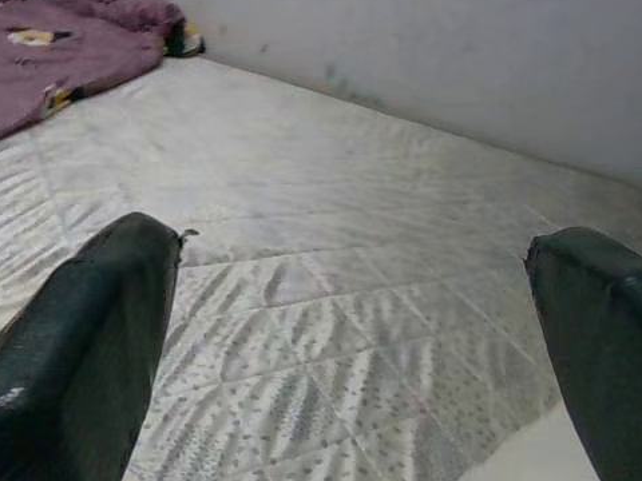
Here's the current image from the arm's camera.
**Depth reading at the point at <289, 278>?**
Its depth is about 71.3 centimetres.

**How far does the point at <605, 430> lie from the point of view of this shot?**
Approximately 8.1 centimetres.

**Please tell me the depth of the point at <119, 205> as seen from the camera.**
Around 76.8 centimetres.

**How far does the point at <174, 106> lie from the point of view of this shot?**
The point at <174, 106> sits about 110.8 centimetres away.

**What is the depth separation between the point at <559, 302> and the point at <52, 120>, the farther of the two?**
About 84.5 centimetres.

